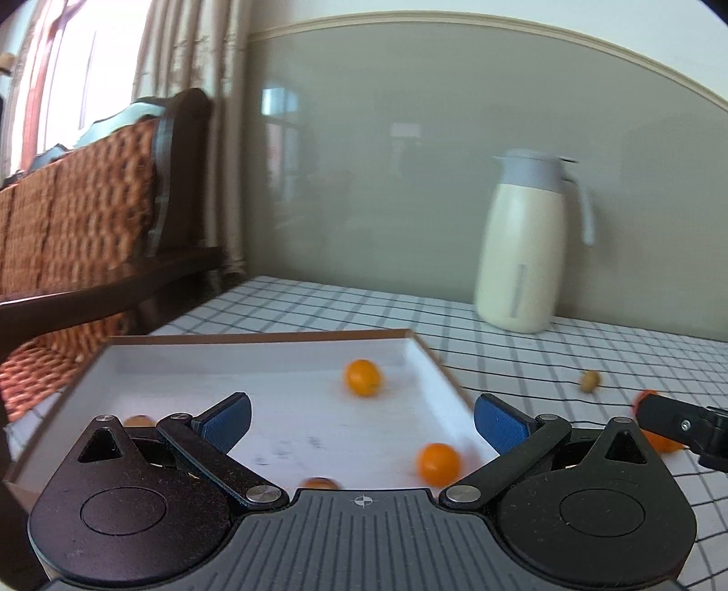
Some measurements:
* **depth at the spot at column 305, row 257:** 26.3 in.
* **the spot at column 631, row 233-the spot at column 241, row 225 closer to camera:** The spot at column 631, row 233.
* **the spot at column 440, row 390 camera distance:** 11.2 in.
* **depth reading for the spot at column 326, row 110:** 22.1 in.
